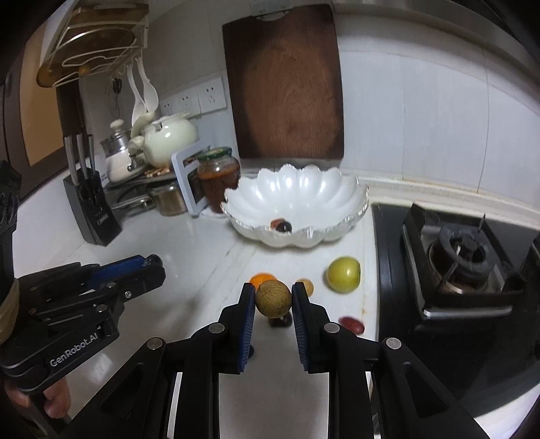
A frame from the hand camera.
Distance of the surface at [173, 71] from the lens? 44 cm
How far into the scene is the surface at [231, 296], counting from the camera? 29 cm
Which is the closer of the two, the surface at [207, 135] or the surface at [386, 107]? the surface at [386, 107]
